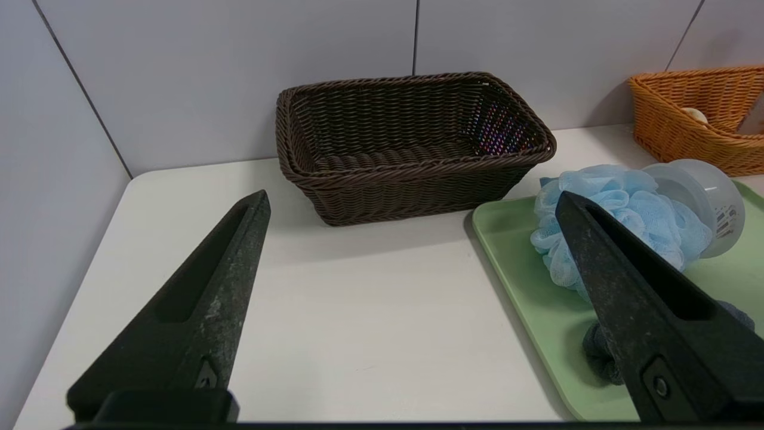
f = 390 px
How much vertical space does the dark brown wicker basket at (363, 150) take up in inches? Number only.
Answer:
4.0
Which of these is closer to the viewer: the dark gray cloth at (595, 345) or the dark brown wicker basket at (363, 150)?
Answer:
dark gray cloth
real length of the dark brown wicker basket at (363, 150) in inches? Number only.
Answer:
11.5
